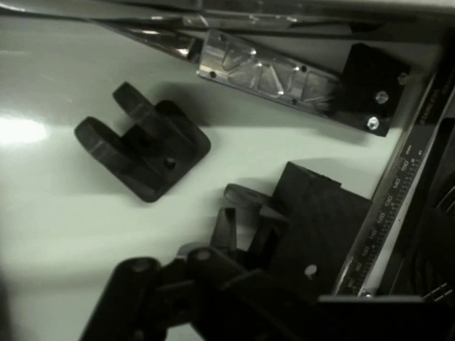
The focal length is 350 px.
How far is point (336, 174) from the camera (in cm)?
18.1
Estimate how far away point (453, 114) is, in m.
0.19
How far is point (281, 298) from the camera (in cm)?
8.7
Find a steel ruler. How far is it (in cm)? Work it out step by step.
Pixel: (396, 183)
Edge pixels: (393, 158), (419, 170)
Size in the image = √((419 - 393)² + (170 - 158)²) = 29 px
Real size ≈ 1.5 cm
Distance from the camera = focal length × real size / size in the image = 350 × 1.5 / 29 = 18.1 cm
